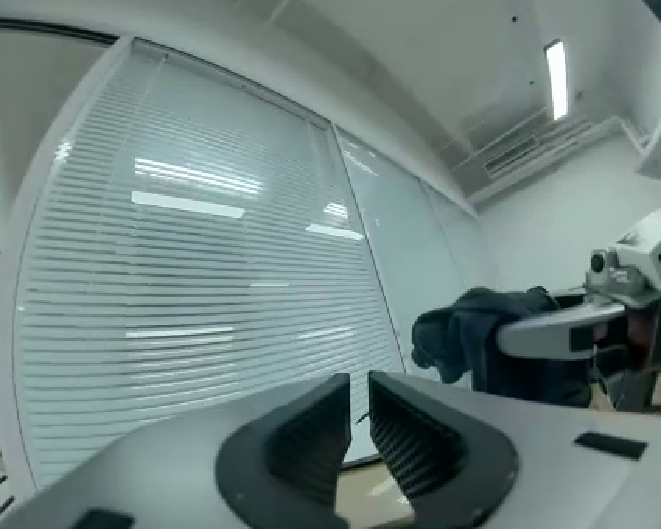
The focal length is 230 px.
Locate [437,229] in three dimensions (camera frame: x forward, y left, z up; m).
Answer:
(1.606, -0.788, 0.256)

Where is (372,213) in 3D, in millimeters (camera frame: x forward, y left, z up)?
(1116, -204, 248)

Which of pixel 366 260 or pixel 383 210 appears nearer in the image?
pixel 366 260

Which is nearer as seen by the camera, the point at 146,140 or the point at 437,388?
the point at 437,388

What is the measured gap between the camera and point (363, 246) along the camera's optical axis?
3.247 ft

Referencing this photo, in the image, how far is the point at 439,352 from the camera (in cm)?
18.1

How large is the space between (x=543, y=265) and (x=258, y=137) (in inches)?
122.06

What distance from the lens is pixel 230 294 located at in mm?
580

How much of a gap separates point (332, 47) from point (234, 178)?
161.5 centimetres

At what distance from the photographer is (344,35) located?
1.329 metres

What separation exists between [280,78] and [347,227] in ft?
3.017

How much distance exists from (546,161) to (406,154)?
2.006 m

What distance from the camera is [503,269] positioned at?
2478 millimetres

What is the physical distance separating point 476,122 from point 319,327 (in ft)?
9.509

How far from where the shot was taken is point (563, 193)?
77.97 inches

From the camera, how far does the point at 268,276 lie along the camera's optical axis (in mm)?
667

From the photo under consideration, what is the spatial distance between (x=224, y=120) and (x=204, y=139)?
146mm

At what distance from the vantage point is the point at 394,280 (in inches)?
40.02

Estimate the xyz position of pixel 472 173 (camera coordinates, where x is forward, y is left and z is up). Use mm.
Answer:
(2712, -1907, 1234)

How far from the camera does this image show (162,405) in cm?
38.4

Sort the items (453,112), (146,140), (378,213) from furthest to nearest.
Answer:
(453,112) > (378,213) > (146,140)

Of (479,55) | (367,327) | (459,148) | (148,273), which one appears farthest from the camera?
(459,148)

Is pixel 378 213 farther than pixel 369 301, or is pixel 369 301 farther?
pixel 378 213
